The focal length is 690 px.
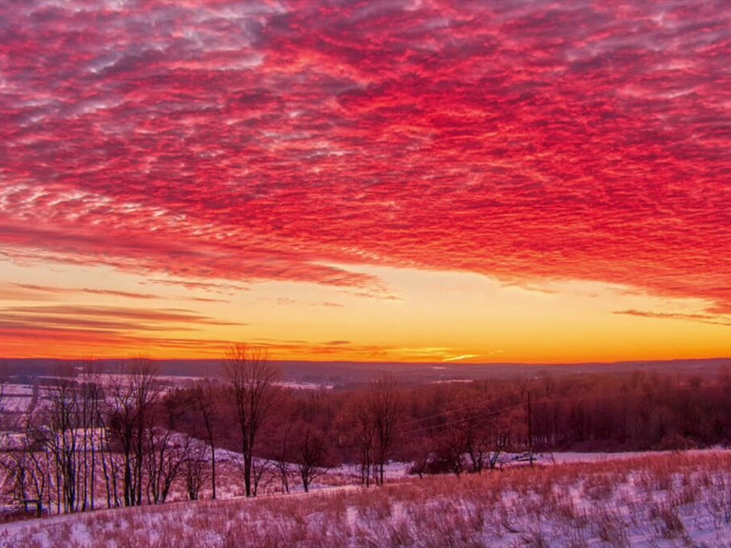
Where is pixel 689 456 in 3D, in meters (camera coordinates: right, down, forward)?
(9.21, 5.21, 19.71)

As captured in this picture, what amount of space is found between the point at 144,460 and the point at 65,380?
470 inches

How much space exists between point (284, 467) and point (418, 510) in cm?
6626

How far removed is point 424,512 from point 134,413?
55.4 metres

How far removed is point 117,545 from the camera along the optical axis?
14185mm

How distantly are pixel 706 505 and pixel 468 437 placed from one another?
185 ft

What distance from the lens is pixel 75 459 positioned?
7923 cm

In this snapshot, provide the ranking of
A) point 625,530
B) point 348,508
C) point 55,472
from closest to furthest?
point 625,530, point 348,508, point 55,472

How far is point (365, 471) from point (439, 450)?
12458 millimetres

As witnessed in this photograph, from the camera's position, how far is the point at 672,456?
2082cm

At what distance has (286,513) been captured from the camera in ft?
54.1

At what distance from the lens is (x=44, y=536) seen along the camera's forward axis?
1975 cm

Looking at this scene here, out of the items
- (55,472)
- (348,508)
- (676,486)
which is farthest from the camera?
(55,472)

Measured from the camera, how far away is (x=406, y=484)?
79.1 feet

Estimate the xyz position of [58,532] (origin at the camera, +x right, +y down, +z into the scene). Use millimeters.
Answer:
(-9123, 7670, 20249)

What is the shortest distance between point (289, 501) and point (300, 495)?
19.7ft

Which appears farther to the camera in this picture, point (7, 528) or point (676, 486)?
point (7, 528)

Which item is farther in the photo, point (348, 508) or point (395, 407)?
point (395, 407)

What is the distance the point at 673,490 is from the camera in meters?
12.0

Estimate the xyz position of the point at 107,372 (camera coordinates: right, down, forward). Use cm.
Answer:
(-2529, 966, 6699)

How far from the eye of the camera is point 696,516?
9870 millimetres

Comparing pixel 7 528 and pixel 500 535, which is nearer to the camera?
pixel 500 535

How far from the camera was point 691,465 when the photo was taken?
15.8 metres
